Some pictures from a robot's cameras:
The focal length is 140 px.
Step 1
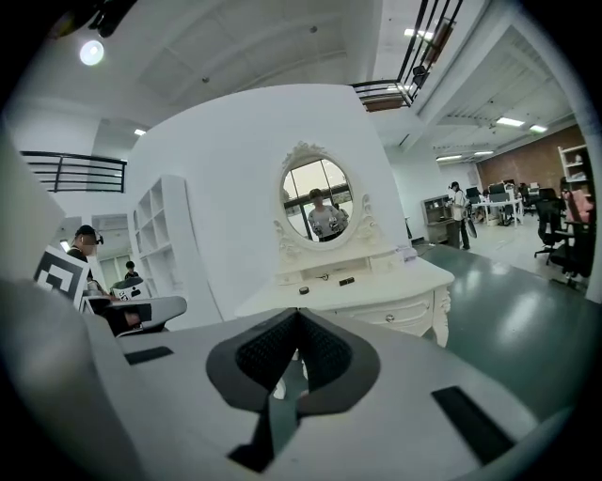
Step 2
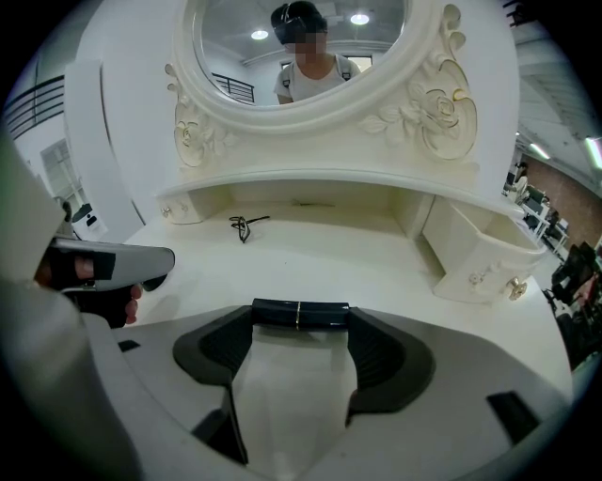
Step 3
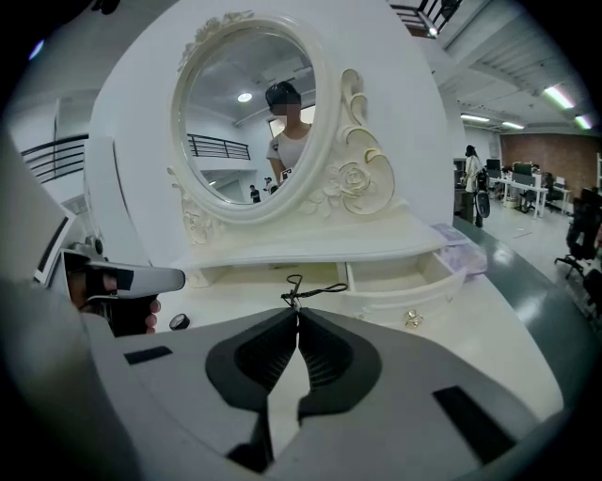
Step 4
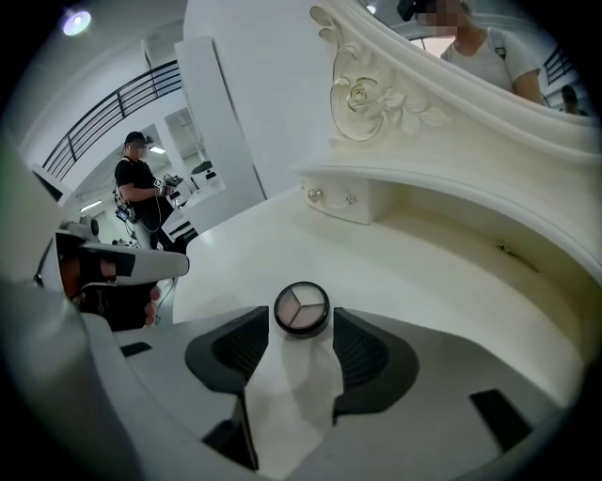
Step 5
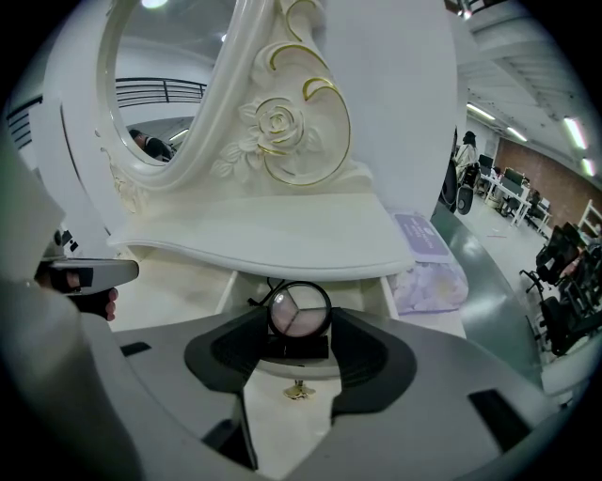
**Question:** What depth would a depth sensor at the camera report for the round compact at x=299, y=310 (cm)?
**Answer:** 9.9 cm

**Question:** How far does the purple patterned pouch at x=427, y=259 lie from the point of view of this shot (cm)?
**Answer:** 11.9 cm

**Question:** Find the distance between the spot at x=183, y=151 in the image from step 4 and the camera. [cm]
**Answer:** 257.4 cm

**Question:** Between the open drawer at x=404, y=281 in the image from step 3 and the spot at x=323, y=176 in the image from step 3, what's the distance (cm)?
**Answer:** 25.4 cm

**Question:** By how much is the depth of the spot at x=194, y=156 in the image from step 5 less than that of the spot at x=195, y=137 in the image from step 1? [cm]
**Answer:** 89.3 cm

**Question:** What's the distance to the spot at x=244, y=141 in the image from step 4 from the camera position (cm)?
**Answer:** 83.8 cm

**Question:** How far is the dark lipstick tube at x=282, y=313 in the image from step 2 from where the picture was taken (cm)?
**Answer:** 8.8 cm

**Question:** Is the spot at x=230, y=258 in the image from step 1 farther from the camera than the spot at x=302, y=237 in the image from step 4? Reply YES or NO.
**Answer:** YES

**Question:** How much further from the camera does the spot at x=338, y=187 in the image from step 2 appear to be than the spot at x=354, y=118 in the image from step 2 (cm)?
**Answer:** 7.8 cm

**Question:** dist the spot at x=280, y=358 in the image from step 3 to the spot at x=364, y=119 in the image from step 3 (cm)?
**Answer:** 36.5 cm

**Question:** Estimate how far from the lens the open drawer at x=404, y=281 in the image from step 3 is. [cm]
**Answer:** 20.5 cm

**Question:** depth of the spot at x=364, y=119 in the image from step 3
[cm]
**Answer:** 21.2 cm

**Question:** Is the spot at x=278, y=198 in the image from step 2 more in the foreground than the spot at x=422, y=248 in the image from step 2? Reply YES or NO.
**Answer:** NO

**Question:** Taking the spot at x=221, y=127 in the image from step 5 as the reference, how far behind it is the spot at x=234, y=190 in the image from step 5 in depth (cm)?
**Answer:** 7.0 cm

